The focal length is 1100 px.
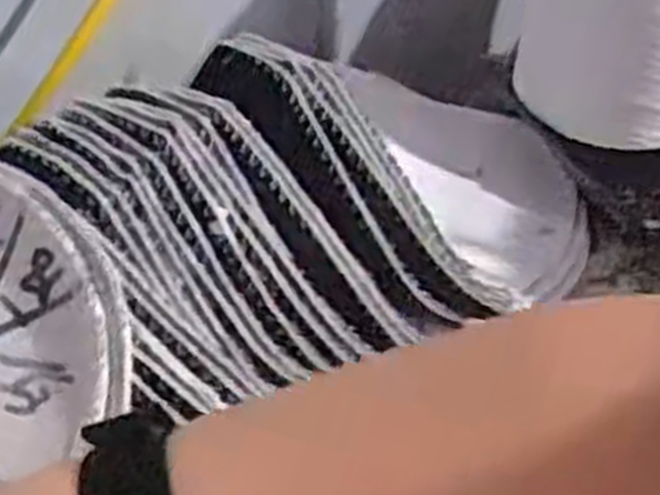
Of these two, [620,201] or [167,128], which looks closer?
[167,128]

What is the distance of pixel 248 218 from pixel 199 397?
0.081 meters

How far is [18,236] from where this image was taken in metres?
0.352

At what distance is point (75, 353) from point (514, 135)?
0.395 meters

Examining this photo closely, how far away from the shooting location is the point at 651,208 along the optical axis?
654mm

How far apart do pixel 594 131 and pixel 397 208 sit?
182 millimetres

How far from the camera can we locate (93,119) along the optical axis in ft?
1.636

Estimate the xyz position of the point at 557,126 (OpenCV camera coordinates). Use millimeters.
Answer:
(138, -74, 658)

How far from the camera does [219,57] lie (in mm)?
573

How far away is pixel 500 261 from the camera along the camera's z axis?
2.051 ft

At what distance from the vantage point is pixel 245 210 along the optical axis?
476mm

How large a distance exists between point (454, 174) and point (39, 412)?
0.374 metres

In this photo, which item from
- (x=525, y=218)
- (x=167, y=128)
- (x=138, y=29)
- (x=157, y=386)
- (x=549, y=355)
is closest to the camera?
(x=549, y=355)

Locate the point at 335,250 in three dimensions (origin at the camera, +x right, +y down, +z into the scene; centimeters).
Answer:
(0.3, 0.1, 48.7)

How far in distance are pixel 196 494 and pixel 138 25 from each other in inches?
19.63

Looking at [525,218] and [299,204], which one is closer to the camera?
[299,204]

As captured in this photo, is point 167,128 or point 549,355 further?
point 167,128

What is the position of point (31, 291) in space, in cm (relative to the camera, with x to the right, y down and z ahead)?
(-9.2, 1.4, 35.4)

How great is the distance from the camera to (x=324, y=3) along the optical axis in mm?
723

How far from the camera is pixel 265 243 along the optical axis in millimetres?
474

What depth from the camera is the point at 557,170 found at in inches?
26.12

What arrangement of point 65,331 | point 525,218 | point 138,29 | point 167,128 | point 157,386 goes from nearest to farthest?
1. point 65,331
2. point 157,386
3. point 167,128
4. point 525,218
5. point 138,29

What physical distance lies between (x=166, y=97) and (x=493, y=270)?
21.0cm
